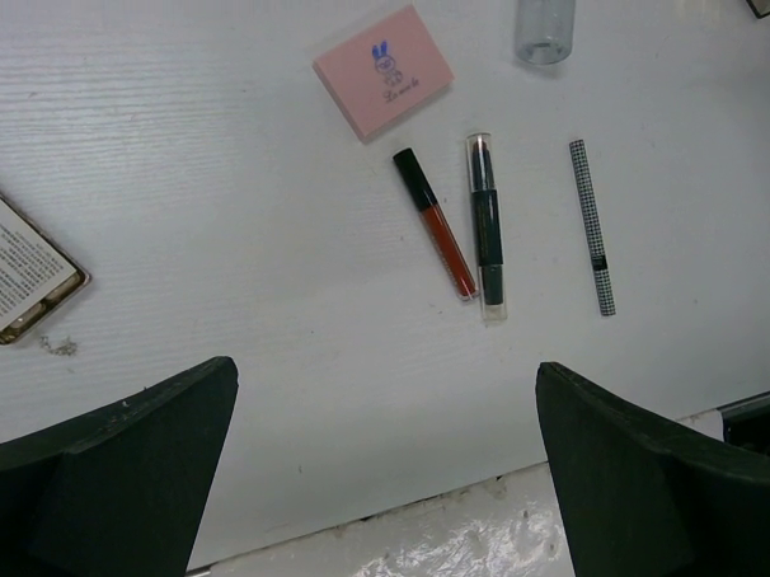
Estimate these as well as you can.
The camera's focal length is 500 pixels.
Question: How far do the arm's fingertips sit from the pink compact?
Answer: 220 millimetres

